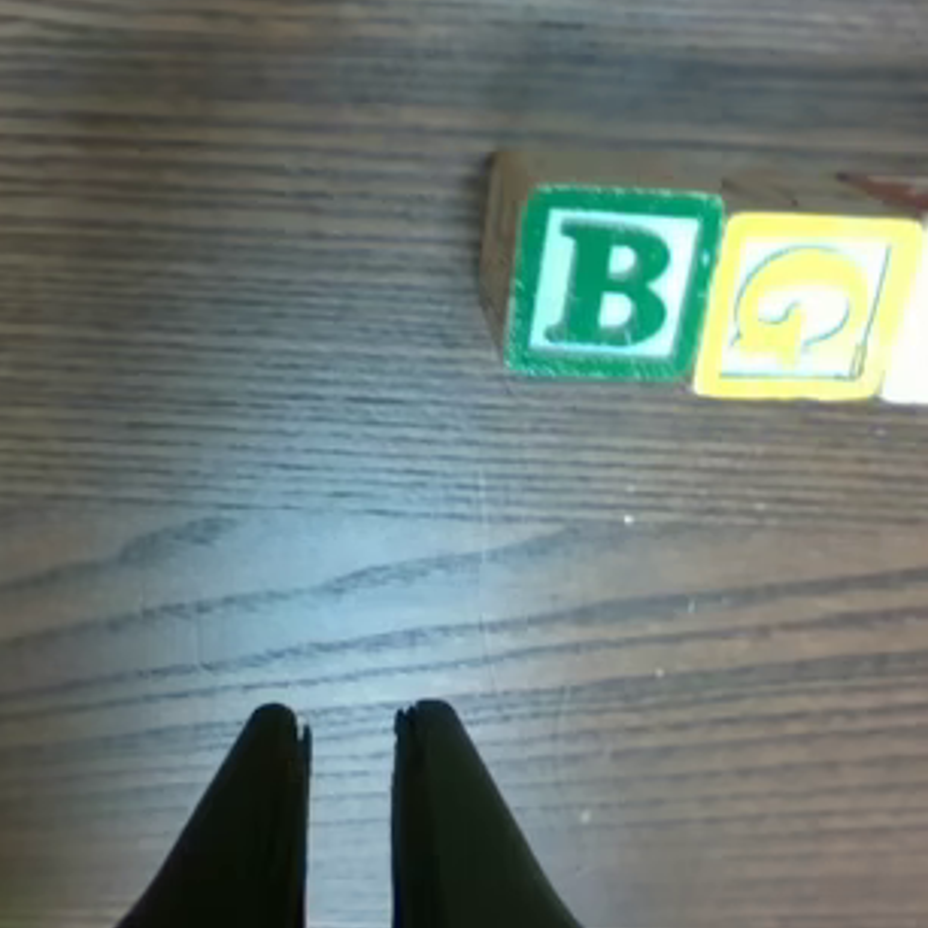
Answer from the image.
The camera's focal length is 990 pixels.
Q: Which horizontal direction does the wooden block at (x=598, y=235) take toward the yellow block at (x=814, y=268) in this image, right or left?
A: Right.
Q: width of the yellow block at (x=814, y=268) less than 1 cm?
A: No.
